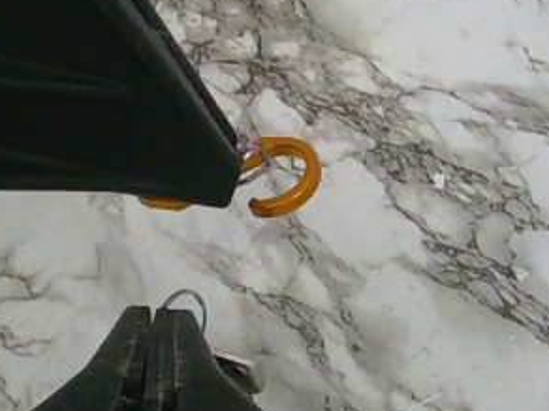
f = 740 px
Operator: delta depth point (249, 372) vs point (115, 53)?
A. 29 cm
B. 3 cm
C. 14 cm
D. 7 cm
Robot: C
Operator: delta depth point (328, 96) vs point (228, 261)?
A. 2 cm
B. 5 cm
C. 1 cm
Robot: B
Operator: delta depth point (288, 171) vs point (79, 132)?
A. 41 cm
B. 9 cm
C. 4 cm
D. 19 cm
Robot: D
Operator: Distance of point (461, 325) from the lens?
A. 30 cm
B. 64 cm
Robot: A
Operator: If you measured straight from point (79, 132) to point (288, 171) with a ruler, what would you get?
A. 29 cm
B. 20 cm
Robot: B
